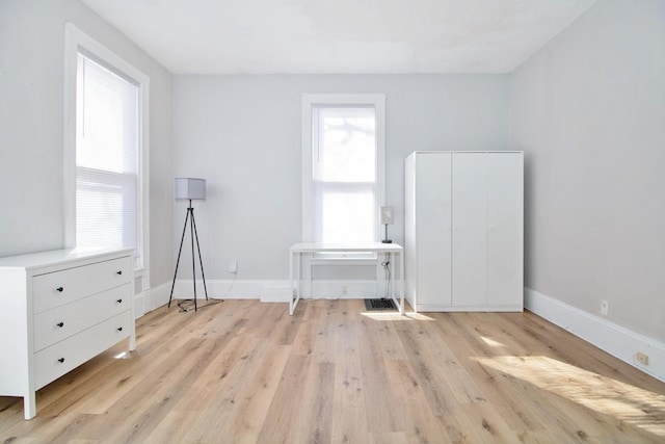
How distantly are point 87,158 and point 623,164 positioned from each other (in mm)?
4137

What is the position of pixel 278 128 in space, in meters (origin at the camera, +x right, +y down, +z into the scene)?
(-0.65, -1.13, 3.78)

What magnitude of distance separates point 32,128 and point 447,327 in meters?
3.55

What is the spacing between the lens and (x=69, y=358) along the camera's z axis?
5.91 ft

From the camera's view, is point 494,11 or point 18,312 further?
point 494,11

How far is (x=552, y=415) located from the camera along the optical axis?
5.26ft

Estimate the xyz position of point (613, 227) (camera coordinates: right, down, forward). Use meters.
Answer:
(2.08, 0.04, 2.31)

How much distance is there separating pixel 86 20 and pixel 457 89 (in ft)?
12.1

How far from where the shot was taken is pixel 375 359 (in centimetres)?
223

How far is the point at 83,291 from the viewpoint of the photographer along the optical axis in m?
1.91

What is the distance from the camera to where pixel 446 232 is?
3.26 metres

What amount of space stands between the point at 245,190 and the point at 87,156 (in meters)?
1.55

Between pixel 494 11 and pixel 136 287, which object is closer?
pixel 494 11

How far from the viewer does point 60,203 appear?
90.8 inches

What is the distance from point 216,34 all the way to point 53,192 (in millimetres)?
1923

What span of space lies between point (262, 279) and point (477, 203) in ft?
8.52

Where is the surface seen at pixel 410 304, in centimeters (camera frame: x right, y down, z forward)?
(88, 92, 351)

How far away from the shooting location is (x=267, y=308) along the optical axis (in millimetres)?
3449

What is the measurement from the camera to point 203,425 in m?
1.52

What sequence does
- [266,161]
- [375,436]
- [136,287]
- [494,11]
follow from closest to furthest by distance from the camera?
[375,436] < [494,11] < [136,287] < [266,161]

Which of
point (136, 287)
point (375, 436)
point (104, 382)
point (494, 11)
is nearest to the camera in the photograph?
point (375, 436)

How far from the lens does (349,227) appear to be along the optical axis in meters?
3.83

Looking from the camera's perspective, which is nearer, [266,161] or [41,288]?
[41,288]
